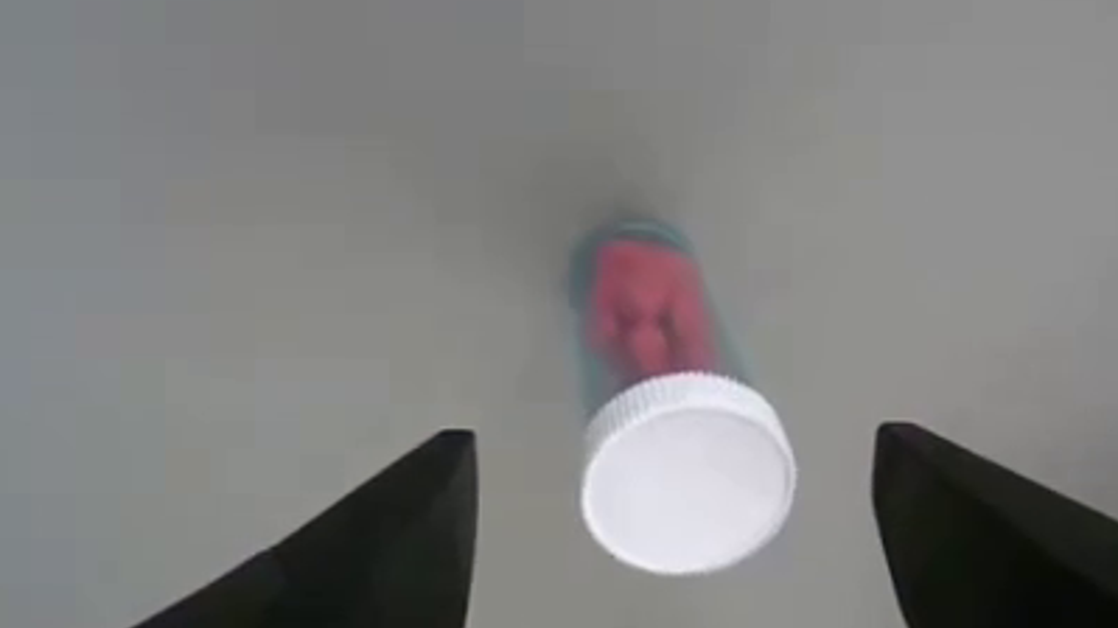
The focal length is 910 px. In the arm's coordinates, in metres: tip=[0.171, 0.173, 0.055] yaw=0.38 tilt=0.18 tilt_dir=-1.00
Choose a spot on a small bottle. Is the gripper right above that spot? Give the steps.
Small bottle: pixel (690, 455)
Going straight down, the gripper lands at: (694, 451)
Error right in the image ≈ 0.000 m
Error up in the image ≈ -0.001 m
Image right, in the arm's axes = (cos(yaw), sin(yaw)) = (cos(0.38), sin(0.38)) = (0.929, 0.371)
Image up, in the arm's axes = (-sin(yaw), cos(yaw)) = (-0.371, 0.929)
Move = error right * image right + error up * image up = 0.000 * (0.929, 0.371) + (-0.001) * (-0.371, 0.929) = (0.000, -0.001) m
Target = tip + move = (0.171, 0.173) + (0.000, -0.001) = (0.171, 0.172) m
Distance to move = sqrt(0.000^2 + (-0.001)^2) = 0.001 m
Lined up (within 0.02 m)? 0.001 < 0.02, so yes
